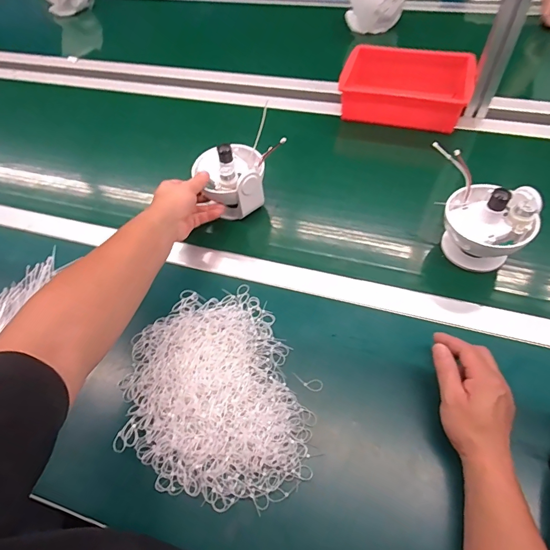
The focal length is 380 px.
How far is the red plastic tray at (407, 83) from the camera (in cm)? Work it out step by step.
Edge pixels: (338, 82), (473, 93)
Actual size: about 27.6 cm
Apparent size = sqrt((473 - 338)^2 + (93 - 82)^2) = 135 px
Distance from the camera = focal length * actual size / apparent size = 380 * 27.6 / 135 = 77.7 cm
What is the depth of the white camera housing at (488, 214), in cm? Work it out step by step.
Edge pixels: (459, 149), (460, 268)
Actual size: about 17.7 cm
Apparent size = sqrt((460 - 459)^2 + (268 - 149)^2) = 119 px
Distance from the camera = focal length * actual size / apparent size = 380 * 17.7 / 119 = 56.5 cm
